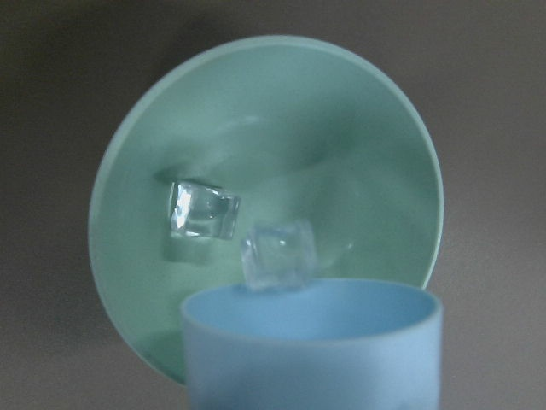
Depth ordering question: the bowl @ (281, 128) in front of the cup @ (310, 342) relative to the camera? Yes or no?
No.
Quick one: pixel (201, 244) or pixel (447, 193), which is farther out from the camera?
pixel (447, 193)
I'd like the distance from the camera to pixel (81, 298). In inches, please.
7.3
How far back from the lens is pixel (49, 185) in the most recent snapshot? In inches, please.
6.8
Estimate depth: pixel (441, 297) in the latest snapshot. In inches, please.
9.7
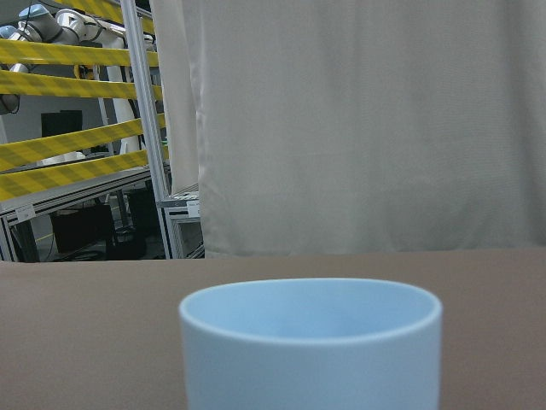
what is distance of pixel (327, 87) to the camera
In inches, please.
39.2
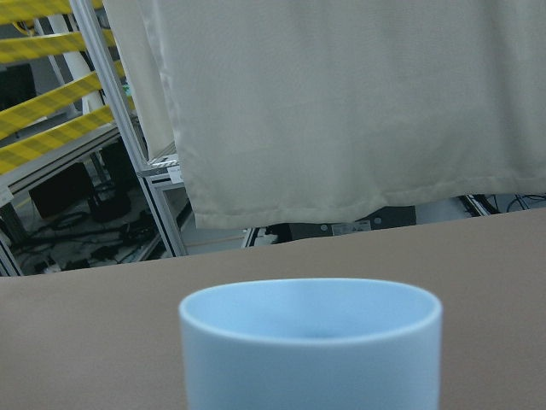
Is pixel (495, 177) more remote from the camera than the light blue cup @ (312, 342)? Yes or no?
Yes.
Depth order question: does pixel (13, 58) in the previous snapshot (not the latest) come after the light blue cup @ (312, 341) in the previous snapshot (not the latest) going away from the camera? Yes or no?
Yes.
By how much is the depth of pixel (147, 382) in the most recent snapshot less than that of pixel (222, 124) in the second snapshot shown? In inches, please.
28.3
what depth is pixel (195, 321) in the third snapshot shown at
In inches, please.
6.4
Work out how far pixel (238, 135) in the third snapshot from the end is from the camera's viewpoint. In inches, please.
7.6
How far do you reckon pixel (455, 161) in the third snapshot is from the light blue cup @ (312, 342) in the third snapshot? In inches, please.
39.4
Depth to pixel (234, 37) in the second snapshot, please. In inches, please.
40.2
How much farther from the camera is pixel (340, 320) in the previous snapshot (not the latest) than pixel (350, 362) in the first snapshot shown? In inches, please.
3.6
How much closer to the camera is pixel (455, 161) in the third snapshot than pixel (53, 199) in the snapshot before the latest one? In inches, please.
21.9
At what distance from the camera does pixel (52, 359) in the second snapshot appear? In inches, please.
13.0
